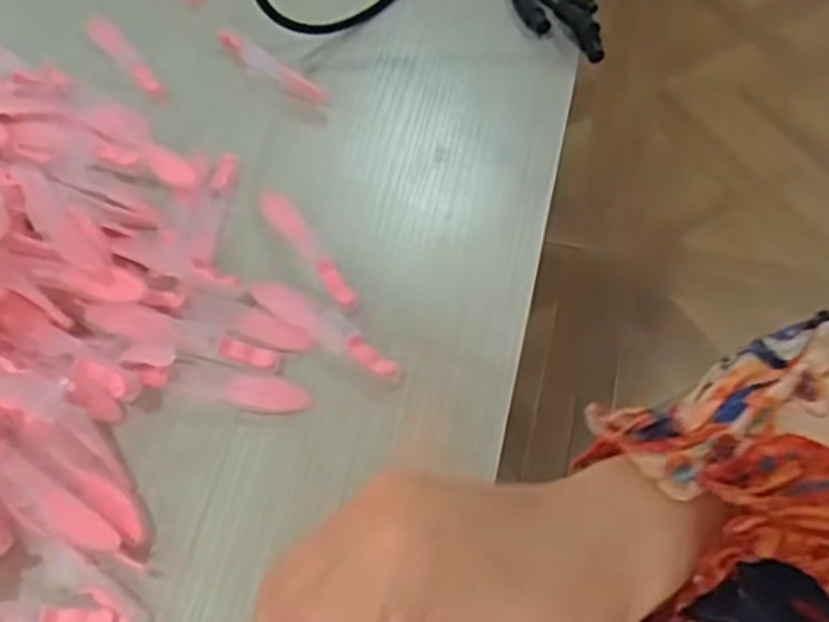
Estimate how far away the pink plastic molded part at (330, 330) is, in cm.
35.9
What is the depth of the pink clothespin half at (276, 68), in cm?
45.1
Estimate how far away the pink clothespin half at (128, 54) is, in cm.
45.4
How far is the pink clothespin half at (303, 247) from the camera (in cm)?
38.4
